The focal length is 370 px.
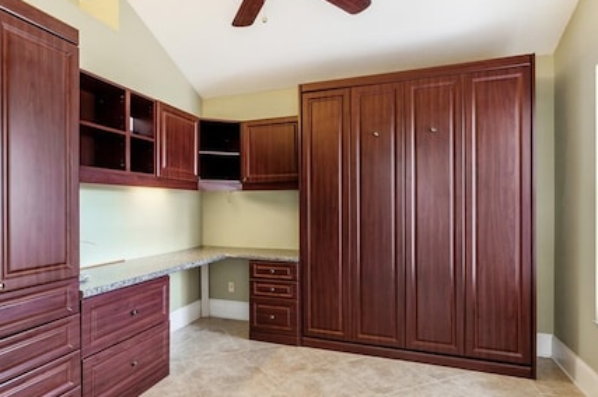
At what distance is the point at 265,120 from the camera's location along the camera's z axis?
12.8 ft

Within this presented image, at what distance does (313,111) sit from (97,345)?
2561mm

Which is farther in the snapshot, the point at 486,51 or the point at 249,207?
the point at 249,207

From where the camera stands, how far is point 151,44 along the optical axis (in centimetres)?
355

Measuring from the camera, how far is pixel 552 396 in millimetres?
2703

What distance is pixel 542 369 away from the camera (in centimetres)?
315

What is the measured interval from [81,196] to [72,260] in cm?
94

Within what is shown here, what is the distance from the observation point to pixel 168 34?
3.56m

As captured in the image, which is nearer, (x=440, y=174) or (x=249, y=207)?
(x=440, y=174)

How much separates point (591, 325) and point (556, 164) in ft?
4.38

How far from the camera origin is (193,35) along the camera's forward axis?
3565mm

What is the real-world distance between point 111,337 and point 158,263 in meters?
0.84

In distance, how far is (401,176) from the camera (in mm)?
3248

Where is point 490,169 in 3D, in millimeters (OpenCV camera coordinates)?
(1440, -205, 3095)

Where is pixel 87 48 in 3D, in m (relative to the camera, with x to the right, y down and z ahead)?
(-1.63, -1.15, 2.78)

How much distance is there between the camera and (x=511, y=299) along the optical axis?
3025 millimetres

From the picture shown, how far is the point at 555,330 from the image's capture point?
3.41m

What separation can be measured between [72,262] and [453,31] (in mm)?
3374

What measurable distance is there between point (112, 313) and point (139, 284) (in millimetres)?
276

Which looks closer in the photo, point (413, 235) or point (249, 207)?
point (413, 235)

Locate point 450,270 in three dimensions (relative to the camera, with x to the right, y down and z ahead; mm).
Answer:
(1184, 588, 3129)
